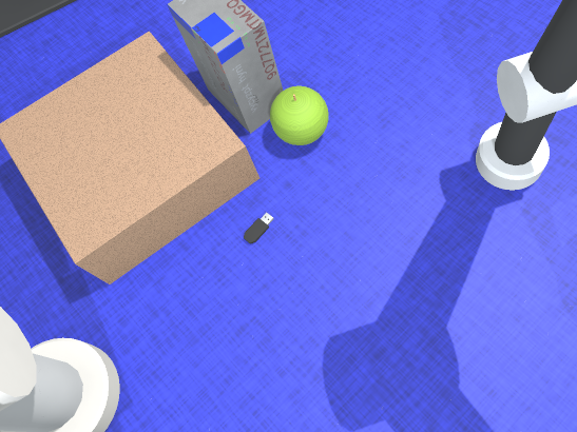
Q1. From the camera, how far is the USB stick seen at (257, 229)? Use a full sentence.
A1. From where the picture was taken, the USB stick seen at (257, 229) is about 67.7 centimetres away.

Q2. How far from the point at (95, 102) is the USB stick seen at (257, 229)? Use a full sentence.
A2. The segment joining the USB stick seen at (257, 229) and the point at (95, 102) has a length of 25.7 centimetres.

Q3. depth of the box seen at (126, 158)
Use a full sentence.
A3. The z-distance from the camera to the box seen at (126, 158) is 65.7 centimetres.

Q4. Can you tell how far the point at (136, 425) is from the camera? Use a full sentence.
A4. Along the camera's viewing axis, the point at (136, 425) is 61.3 centimetres out.

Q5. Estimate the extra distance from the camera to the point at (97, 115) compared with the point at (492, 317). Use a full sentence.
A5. Seen from the camera, the point at (97, 115) lies further off than the point at (492, 317) by about 9.5 centimetres.

